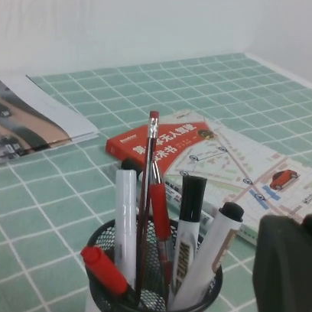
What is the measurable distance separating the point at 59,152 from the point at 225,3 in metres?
0.496

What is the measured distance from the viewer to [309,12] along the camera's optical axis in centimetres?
99.8

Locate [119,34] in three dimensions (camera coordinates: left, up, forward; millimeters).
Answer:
(62, 204, 771)

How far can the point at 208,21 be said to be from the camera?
0.873 metres

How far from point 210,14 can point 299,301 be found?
846mm

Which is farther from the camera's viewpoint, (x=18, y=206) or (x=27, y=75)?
(x=27, y=75)

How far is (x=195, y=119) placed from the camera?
65.2 centimetres

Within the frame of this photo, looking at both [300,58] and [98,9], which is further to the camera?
[300,58]

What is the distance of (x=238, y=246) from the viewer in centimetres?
45.1

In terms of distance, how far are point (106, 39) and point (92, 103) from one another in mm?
148

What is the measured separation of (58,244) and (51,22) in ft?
1.304

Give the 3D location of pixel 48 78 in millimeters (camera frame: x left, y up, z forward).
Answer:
(170, 123, 722)

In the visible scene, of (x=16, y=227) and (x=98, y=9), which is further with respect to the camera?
(x=98, y=9)

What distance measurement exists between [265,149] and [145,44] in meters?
0.325

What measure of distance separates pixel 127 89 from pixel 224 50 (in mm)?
291

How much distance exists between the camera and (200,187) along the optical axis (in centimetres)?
29.3

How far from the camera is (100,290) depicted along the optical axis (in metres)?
0.252

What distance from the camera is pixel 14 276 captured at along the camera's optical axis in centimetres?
37.2

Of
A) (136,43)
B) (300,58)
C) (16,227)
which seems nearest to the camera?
(16,227)

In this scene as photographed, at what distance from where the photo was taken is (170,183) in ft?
1.669

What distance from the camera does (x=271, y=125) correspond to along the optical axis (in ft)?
2.298

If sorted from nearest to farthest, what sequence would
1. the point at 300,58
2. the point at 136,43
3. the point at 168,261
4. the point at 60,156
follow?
the point at 168,261 < the point at 60,156 < the point at 136,43 < the point at 300,58

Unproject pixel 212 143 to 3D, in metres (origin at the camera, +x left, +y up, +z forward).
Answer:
(-0.071, 0.016, 0.600)
